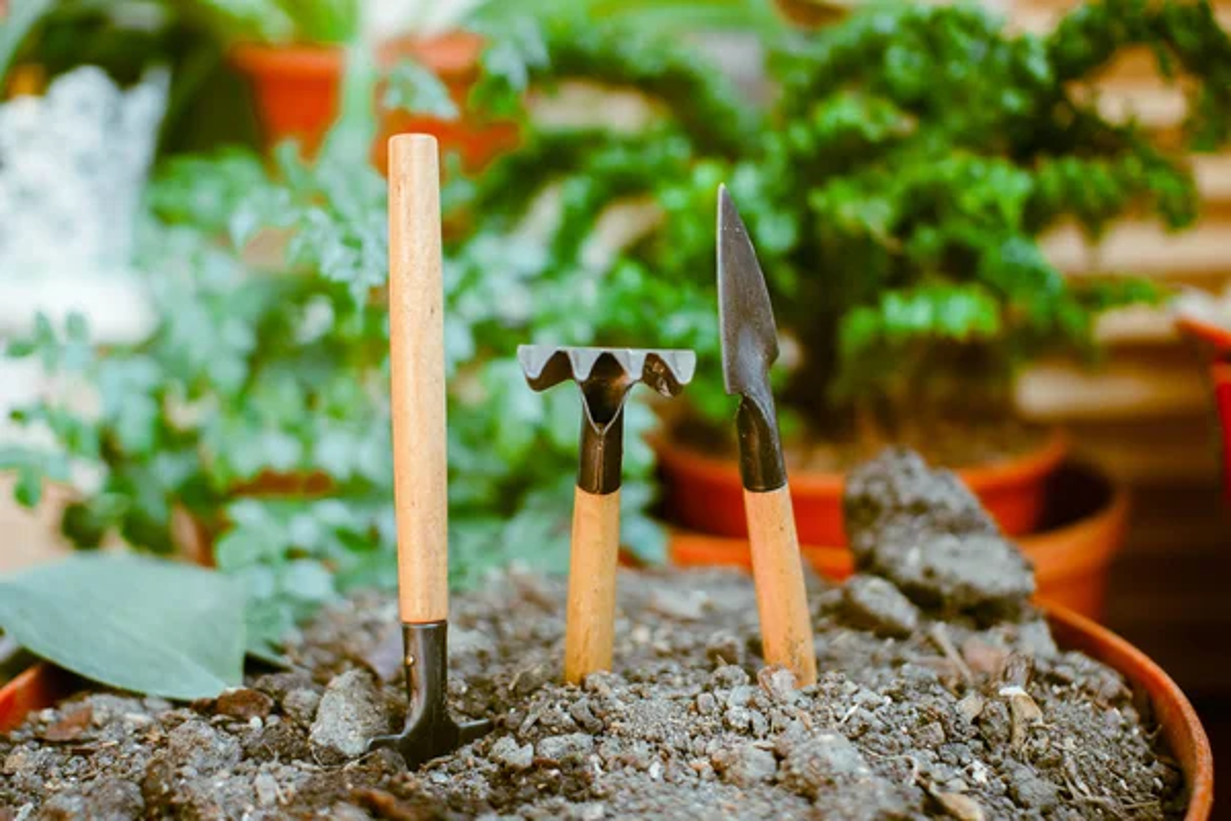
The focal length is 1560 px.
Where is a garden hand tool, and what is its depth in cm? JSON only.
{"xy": [419, 454], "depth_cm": 38.4}
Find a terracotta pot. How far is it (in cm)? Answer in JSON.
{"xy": [1049, 551], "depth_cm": 55.4}
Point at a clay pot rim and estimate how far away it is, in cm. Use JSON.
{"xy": [836, 479], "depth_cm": 56.5}
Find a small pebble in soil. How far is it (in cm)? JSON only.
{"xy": [349, 715], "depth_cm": 40.4}
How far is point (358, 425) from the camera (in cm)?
56.0
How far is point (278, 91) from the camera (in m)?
0.628
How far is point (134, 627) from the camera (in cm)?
45.6
